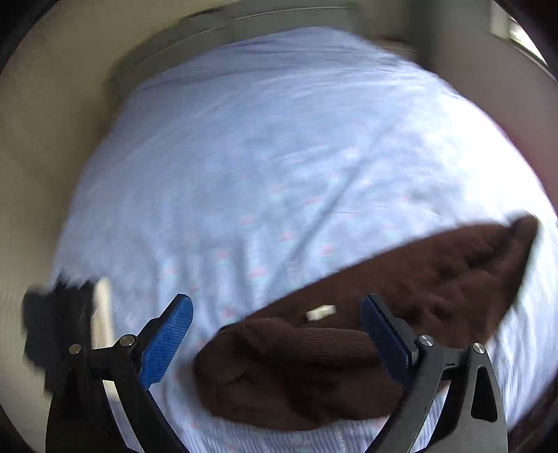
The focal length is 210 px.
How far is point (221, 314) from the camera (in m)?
0.263
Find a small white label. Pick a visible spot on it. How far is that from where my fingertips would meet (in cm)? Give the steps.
Where the fingertips would meet: pixel (275, 291), depth ≈ 13.1 cm
Small white label: pixel (321, 311), depth ≈ 22.4 cm
Forward = object depth − fingertip depth = 22.4 − 13.1 = 9.3 cm
Right of the fingertips ≈ 5.1 cm
Down from the fingertips ≈ 4.9 cm
Straight-line distance = √(forward² + right² + down²) = √(9.3² + 5.1² + 4.9²) = 11.7 cm
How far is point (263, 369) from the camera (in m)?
0.204
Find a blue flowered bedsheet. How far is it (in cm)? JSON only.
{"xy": [265, 167], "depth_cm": 36.5}
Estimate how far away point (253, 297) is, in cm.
26.9
